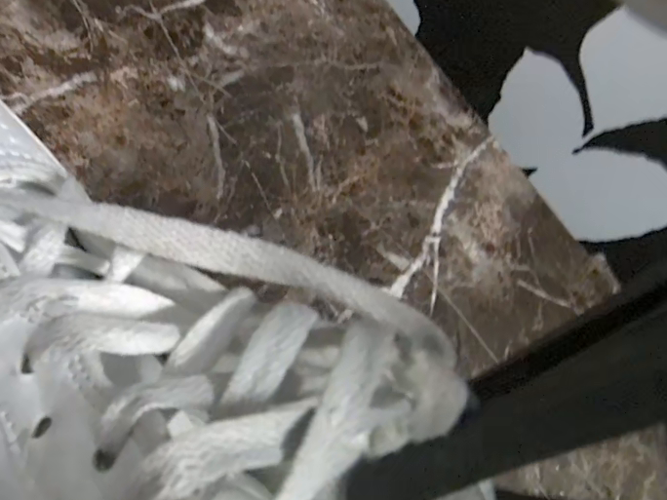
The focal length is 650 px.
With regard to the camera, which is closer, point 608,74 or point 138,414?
point 138,414

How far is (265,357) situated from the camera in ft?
0.38

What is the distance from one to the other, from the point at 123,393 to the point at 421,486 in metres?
0.06

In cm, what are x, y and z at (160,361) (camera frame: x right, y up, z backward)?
(-3.0, -1.8, -11.2)

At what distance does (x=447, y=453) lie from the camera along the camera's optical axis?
0.12 m

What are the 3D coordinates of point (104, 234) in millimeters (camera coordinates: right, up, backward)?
(-47, 4, -132)

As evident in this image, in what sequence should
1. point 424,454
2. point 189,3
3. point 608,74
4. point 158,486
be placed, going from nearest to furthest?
point 158,486, point 424,454, point 189,3, point 608,74

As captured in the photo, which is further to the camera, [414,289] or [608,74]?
[608,74]

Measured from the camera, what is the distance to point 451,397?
131 millimetres

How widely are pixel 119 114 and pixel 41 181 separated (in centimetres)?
11.9

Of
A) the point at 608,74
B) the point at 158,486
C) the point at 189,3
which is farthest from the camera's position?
the point at 608,74

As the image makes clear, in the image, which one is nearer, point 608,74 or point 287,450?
point 287,450

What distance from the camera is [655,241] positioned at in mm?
517

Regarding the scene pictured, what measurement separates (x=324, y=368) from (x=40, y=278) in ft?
0.19

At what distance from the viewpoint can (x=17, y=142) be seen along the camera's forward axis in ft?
0.53

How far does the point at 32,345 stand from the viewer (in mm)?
115

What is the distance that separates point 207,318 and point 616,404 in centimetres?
6.6

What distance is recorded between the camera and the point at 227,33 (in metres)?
0.34

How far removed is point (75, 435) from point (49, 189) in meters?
0.07

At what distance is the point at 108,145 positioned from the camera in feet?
0.84

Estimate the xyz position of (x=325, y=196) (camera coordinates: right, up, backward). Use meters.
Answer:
(-0.007, 0.022, -0.326)

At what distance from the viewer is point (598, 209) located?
20.68 inches

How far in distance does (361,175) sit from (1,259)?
0.24m
